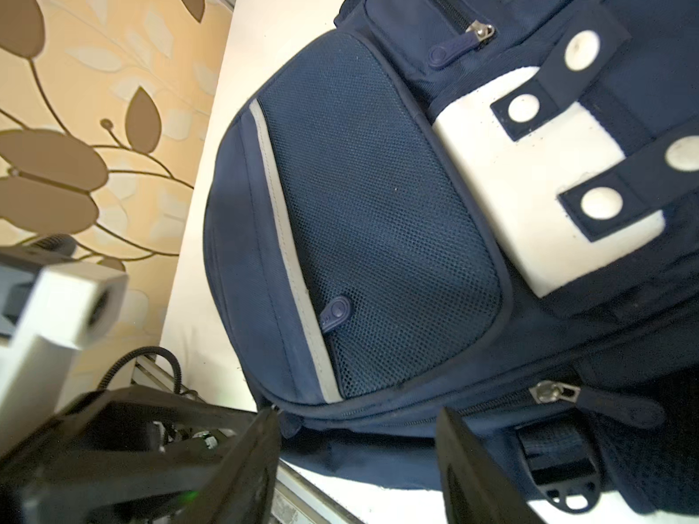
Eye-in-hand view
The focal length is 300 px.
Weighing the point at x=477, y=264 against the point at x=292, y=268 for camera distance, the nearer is the point at x=477, y=264.
